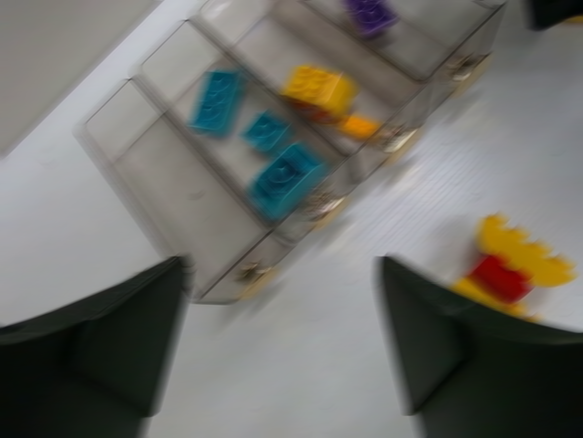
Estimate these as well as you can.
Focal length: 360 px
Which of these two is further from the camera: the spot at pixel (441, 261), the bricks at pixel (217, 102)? bricks at pixel (217, 102)
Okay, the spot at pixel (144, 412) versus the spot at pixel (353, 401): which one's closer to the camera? spot at pixel (144, 412)
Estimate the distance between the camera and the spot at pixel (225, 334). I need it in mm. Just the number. 321
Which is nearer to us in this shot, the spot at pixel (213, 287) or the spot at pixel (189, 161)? spot at pixel (213, 287)
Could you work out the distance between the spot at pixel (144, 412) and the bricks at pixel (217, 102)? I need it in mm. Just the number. 305
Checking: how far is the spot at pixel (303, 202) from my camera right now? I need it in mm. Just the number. 267
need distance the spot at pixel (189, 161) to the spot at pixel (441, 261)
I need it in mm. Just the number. 264
